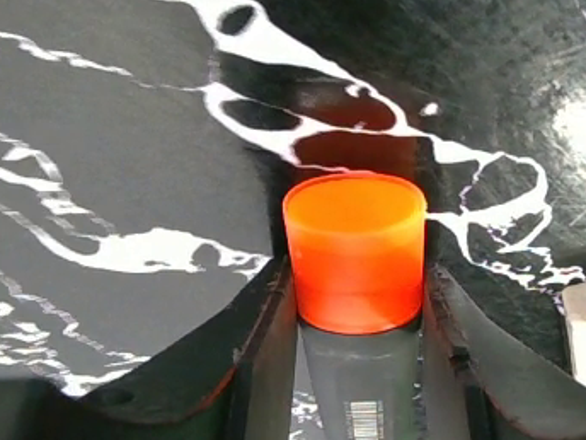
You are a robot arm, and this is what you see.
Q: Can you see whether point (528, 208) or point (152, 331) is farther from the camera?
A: Point (152, 331)
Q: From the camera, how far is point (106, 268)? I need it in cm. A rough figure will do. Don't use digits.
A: Sixteen centimetres
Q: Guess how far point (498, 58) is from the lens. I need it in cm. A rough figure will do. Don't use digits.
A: Eleven centimetres
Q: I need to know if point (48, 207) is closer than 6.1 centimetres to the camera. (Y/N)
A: N
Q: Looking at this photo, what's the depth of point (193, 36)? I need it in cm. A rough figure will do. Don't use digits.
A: Eleven centimetres
